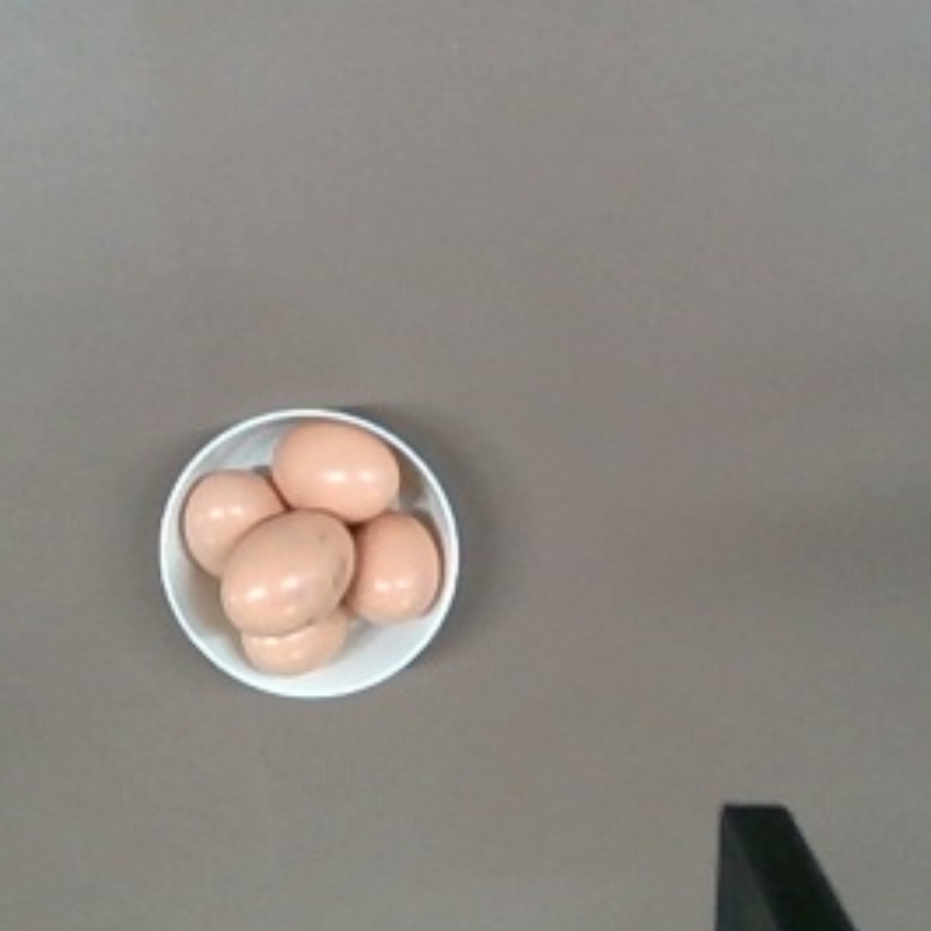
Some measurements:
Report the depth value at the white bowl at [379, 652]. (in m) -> Approximately 0.548 metres.
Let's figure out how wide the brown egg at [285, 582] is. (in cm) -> Approximately 4.7 centimetres.
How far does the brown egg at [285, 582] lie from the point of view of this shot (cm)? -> Approximately 51.3 centimetres.
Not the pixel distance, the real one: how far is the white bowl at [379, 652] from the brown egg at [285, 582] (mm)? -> Approximately 60 millimetres.
